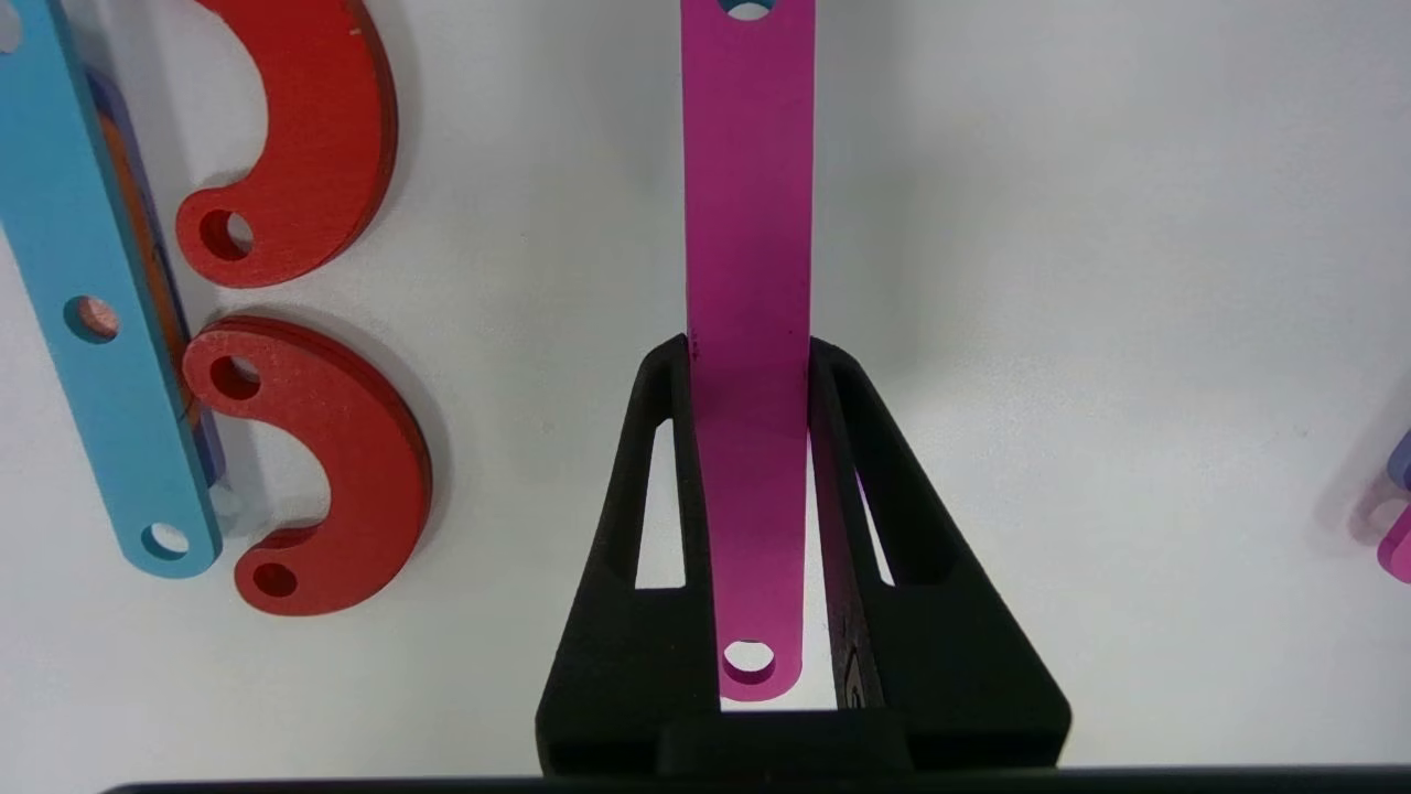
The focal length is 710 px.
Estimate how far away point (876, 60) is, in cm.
13.2
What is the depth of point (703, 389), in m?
0.123
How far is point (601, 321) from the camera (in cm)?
15.0
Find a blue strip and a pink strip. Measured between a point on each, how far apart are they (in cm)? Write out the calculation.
Blue strip: pixel (100, 309), depth ≈ 13.7 cm
Pink strip: pixel (749, 222), depth ≈ 11.5 cm
Offset across the image ≈ 12.5 cm
Depth offset = 13.7 - 11.5 = 2.2 cm
Total distance = √(offset across the image² + depth offset²) = √(12.5² + 2.2²) = 12.7 cm
